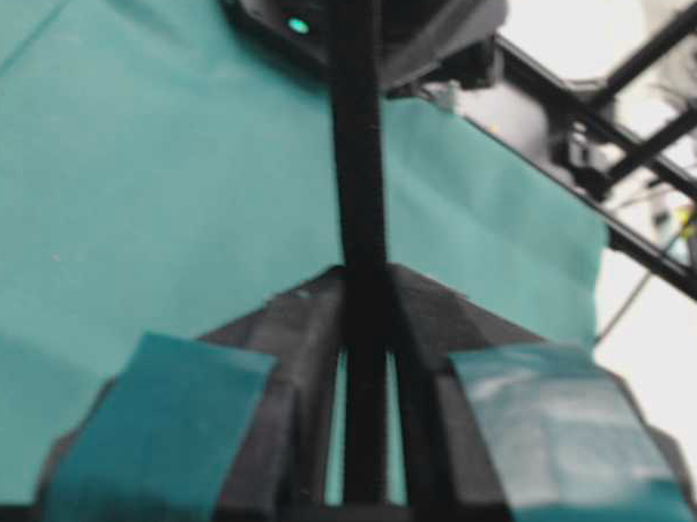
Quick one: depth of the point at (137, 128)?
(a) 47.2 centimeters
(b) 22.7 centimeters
(a) 47.2 centimeters
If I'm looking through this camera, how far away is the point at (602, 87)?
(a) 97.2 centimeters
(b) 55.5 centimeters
(a) 97.2 centimeters
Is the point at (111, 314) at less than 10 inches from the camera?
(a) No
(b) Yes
(a) No
